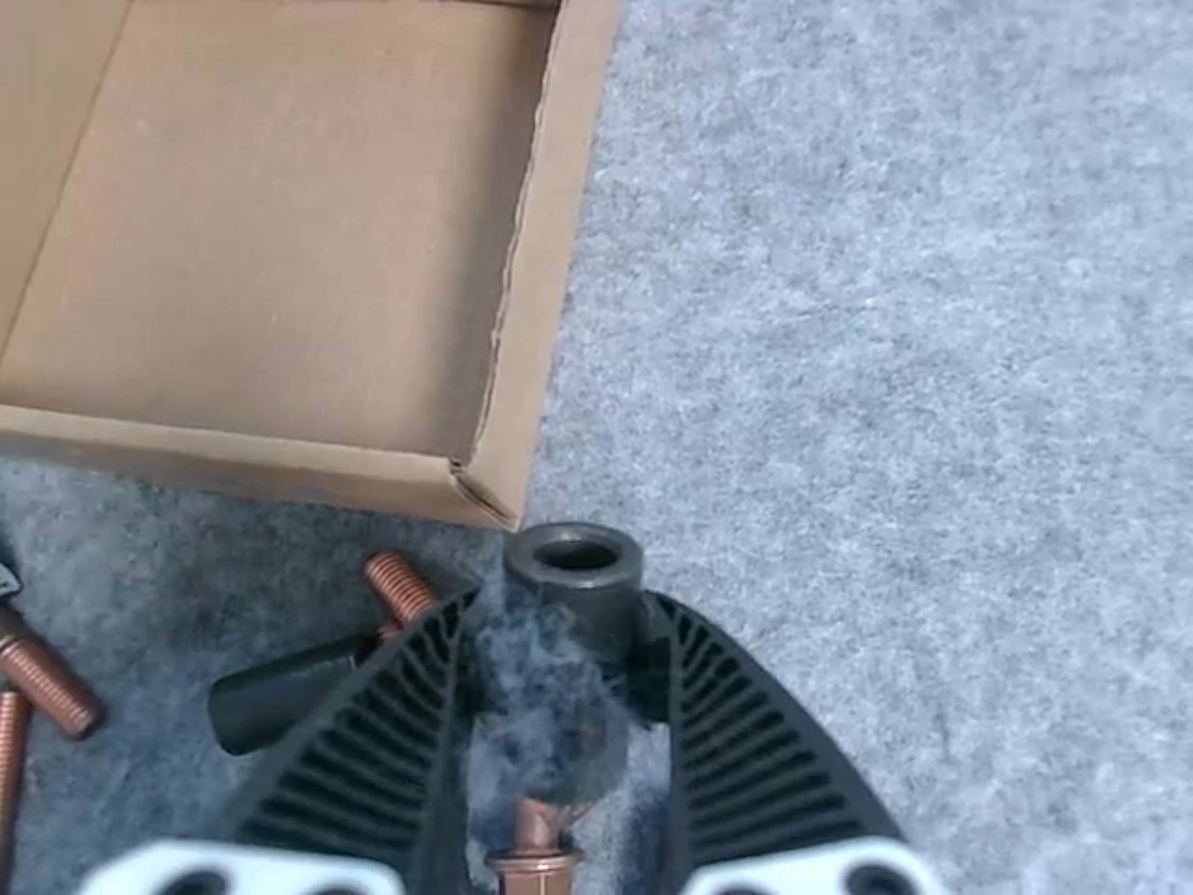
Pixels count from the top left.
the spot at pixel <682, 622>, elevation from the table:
7.6 cm.
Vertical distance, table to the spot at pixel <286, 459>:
5.1 cm.
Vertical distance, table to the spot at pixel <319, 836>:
11.2 cm.
